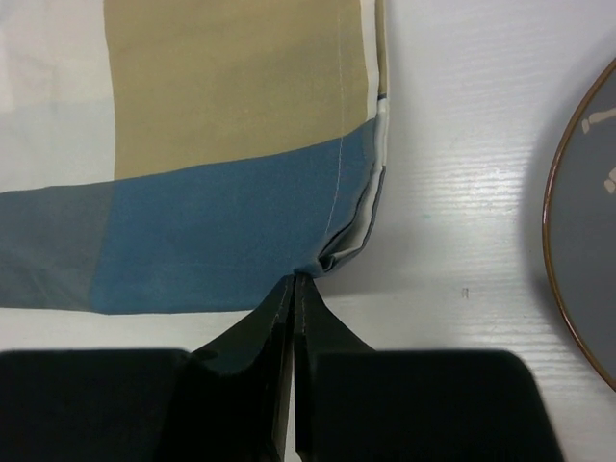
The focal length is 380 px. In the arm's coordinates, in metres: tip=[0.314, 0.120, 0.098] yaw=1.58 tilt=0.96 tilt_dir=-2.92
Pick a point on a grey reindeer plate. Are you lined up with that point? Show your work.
Grey reindeer plate: pixel (580, 192)
Spot straight below the gripper: (338, 273)
Offset right in the image ≈ 0.117 m
Offset up in the image ≈ 0.037 m
Image right, in the arm's axes = (cos(yaw), sin(yaw)) = (cos(1.58), sin(1.58)) = (-0.009, 1.000)
Image up, in the arm's axes = (-sin(yaw), cos(yaw)) = (-1.000, -0.009)
Move = offset right × image right + offset up × image up = 0.117 × (-0.009, 1.000) + 0.037 × (-1.000, -0.009) = (-0.038, 0.117) m
New position = tip + move = (0.314, 0.120) + (-0.038, 0.117) = (0.276, 0.237) m
Distance to move = √((-0.038)² + 0.117²) = 0.123 m
Lined up (within 0.02 m)? 0.123 ≥ 0.02, so no
